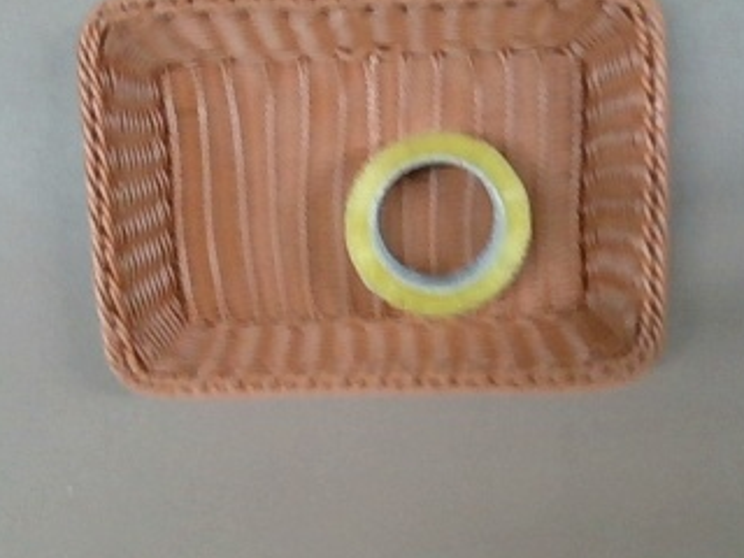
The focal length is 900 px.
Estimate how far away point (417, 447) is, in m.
0.63
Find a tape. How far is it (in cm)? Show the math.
Position in the image: (428, 294)
Endpoints: (345, 224), (528, 224)
Span in the image = 528 − 345 = 183 px
Physical span ≈ 11.6 cm
Distance = focal length × physical span / span in the image = 900 × 11.6 / 183 = 57.0 cm
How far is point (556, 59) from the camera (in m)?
0.58
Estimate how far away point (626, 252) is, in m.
0.56
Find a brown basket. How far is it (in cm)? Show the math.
Position in the image: (238, 105)
Endpoints: (89, 191), (663, 180)
Span in the image = √((663 − 89)² + (191 − 180)²) = 574 px
Physical span ≈ 34.5 cm
Distance = focal length × physical span / span in the image = 900 × 34.5 / 574 = 54.1 cm
